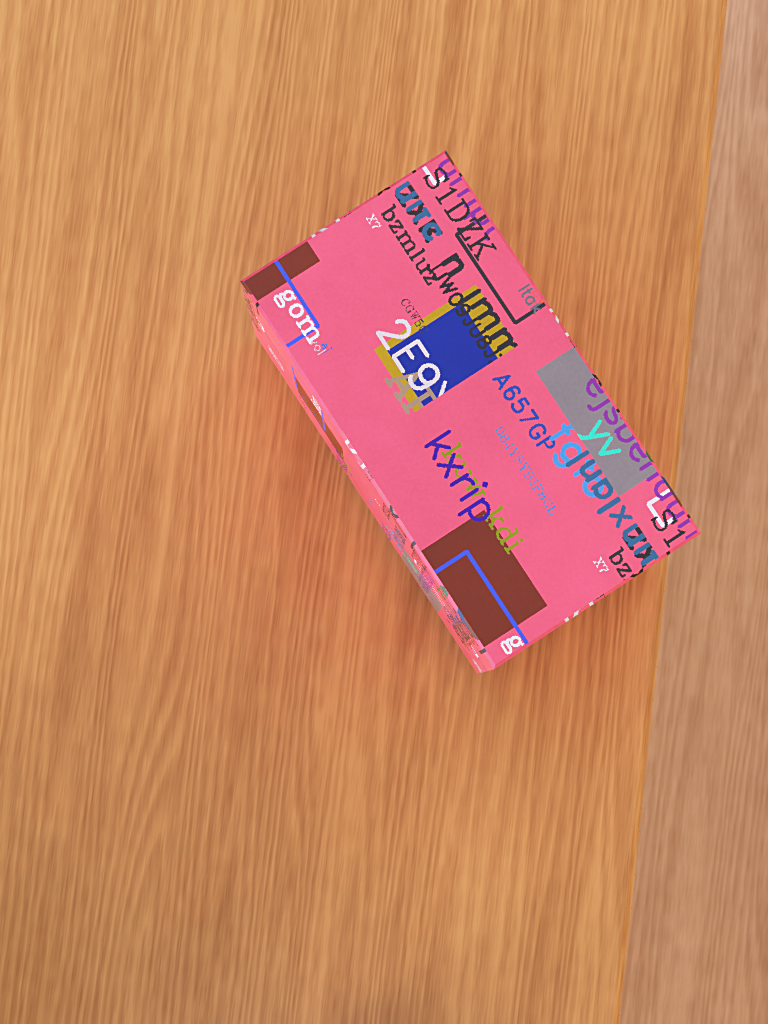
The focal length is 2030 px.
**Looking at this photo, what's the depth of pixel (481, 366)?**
Depth: 50.9 cm.

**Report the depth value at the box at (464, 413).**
That's 50.8 cm.

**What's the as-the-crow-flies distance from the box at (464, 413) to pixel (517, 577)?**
approx 4.3 cm

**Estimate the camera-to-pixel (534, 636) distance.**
Around 50.3 cm.

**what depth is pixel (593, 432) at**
I'd estimate 50.8 cm.

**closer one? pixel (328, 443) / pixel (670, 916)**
The nearer one is pixel (328, 443).

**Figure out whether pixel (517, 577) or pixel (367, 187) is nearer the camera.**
Pixel (517, 577) sits closer.

